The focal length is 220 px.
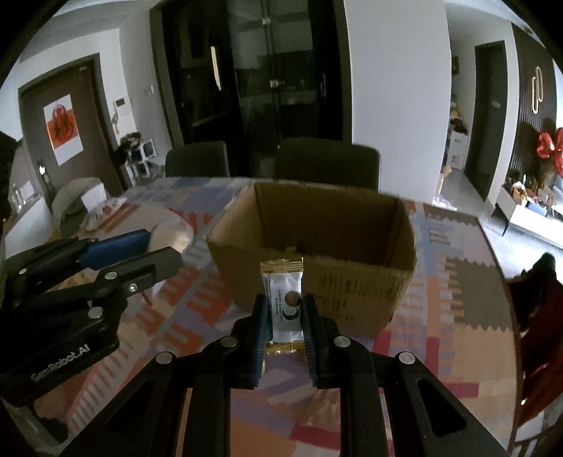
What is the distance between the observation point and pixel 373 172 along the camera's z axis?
597 millimetres

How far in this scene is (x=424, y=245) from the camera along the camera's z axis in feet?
1.322

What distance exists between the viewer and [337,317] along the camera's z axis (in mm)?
259

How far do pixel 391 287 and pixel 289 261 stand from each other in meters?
0.120

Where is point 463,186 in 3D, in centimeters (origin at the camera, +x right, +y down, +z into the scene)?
(235.8, -73.8, 206.5)

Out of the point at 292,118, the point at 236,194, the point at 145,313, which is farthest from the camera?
the point at 292,118

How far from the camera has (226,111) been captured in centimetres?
150.6

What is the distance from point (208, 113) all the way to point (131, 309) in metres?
1.806

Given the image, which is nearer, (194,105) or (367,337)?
(367,337)

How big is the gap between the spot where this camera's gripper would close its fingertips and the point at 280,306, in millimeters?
14

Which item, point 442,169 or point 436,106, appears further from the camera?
point 442,169

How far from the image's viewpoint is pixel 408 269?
0.643ft

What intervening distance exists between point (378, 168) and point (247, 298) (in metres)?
0.541

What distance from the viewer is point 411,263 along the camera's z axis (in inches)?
7.45

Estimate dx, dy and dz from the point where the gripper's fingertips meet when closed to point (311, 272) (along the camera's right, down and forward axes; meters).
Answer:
(0.026, -0.007, 0.082)

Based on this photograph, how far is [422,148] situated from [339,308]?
1.268 m

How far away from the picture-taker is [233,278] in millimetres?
274

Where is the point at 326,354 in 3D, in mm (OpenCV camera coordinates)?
(15, 42, 72)

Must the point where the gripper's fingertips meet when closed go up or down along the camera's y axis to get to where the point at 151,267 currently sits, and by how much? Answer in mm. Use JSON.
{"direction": "up", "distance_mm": 23}

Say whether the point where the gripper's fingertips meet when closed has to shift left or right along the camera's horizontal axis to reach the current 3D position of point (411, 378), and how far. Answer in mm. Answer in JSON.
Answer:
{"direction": "right", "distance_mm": 41}

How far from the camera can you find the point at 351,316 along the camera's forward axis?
0.803ft

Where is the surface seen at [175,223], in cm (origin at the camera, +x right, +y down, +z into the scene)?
(-7.4, -1.3, 13.5)

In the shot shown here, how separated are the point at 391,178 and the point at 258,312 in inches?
55.63

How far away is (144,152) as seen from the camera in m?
1.657

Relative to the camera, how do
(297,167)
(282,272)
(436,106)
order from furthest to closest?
(436,106)
(297,167)
(282,272)

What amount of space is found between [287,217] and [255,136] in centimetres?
141.4

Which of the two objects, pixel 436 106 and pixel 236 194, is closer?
pixel 236 194
